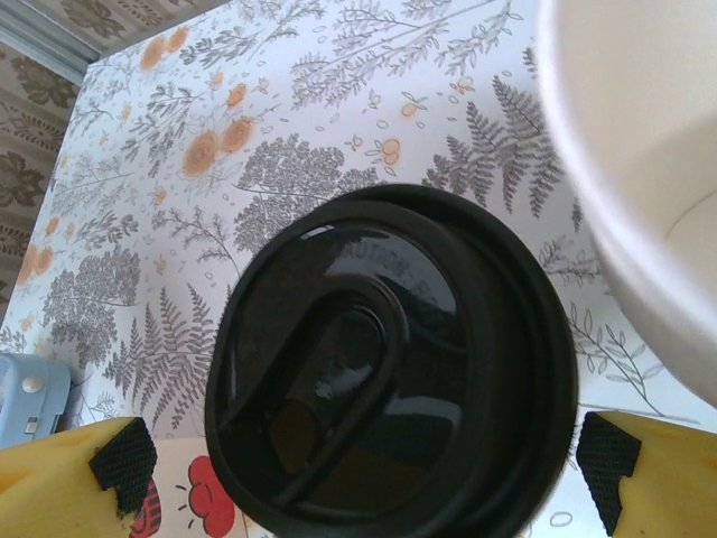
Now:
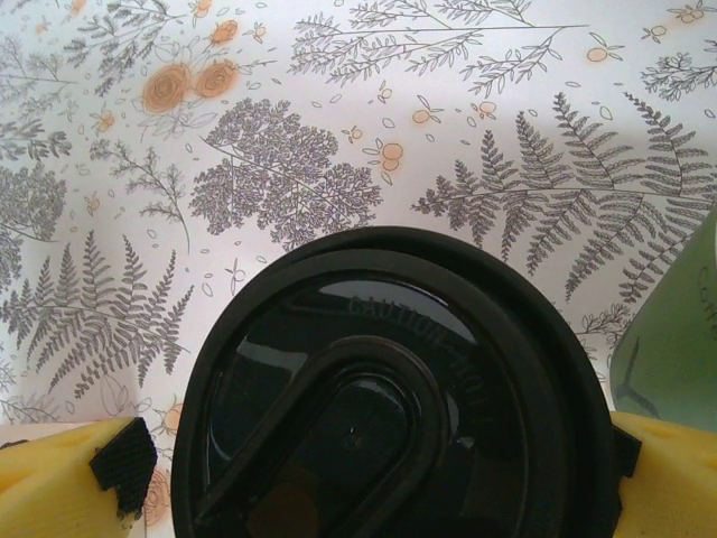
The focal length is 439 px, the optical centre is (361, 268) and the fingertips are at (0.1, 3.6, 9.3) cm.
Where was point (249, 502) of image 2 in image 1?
[265, 419]
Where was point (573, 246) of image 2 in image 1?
[568, 179]
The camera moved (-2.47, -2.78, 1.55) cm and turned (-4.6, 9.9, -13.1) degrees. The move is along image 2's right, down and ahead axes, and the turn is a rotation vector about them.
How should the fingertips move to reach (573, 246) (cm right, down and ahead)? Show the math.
Same point in image 1: (568, 179)
Lens distortion: small
Without the rotation = (568, 179) rotated by (4.6, -9.9, 13.1) degrees = (502, 188)
Disparity in x = 502 - 573 = -71 px
Pixels from centre = 502 - 361 = 141 px
Depth = (focal length * move right - pixels from centre * move ahead) / disparity = (439 * (-2.47) - 141 * 1.55) / (-71) = (-1084.33 - 218.55) / (-71) = -1302.88 / (-71) = 18.4 cm
Right of the camera = (x - centre x) * depth / focal length = (573 - 361) * 18.4 / 439 = 8.9 cm
Down from the camera = (y - centre y) * depth / focal length = (246 - 268) * 18.4 / 439 = -0.9 cm
From the fingertips = (right, down, depth) - fingertips = (8.9, -0.9, 18.4) - (0.1, 3.6, 9.3) = (8.8, -4.5, 9.1) cm
If I closed now, would that point be between the fingertips? no
